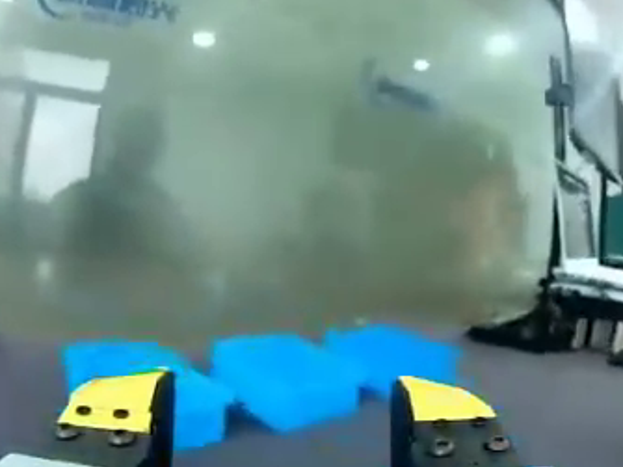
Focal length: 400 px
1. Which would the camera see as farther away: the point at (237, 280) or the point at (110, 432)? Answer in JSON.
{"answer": "point at (237, 280)"}
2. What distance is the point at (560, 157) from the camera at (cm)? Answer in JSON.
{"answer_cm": 86.7}
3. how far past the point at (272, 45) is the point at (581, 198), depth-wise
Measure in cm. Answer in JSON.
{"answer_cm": 23.0}
